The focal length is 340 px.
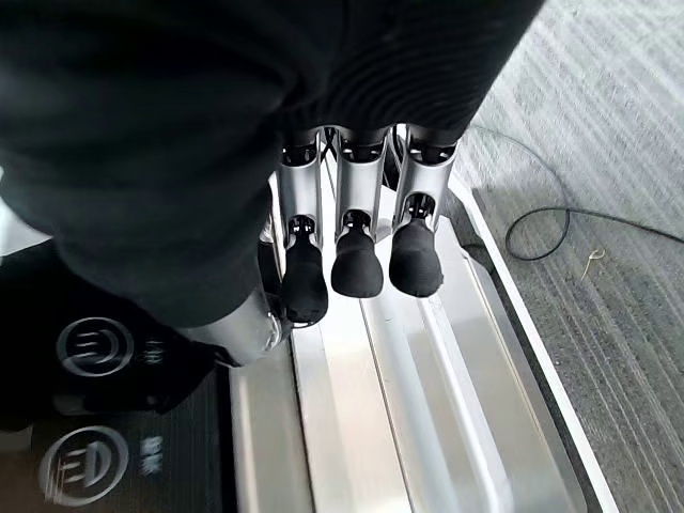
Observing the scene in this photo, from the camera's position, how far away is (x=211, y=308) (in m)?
0.071

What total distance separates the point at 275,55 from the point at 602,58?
830 millimetres

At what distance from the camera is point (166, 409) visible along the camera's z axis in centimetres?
12.7

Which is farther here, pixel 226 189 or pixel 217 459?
pixel 217 459

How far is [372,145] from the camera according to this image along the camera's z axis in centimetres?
10.9

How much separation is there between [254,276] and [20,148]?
1.74 inches

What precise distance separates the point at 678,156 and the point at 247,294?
0.727 meters

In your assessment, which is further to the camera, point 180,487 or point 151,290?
point 180,487

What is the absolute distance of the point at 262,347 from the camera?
9.5 centimetres

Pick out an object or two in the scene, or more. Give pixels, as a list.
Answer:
- dishwasher door (428, 395)

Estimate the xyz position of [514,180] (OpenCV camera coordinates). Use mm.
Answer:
(385, -193, 695)

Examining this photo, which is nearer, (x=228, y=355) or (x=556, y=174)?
(x=228, y=355)

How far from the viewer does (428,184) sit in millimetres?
119

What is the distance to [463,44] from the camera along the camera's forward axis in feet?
0.162

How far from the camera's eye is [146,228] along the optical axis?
5.0 cm

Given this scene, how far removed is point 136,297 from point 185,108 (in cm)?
3.9

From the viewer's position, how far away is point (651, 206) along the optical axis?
528mm

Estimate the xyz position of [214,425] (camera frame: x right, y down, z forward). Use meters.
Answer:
(-0.042, 0.057, 0.127)
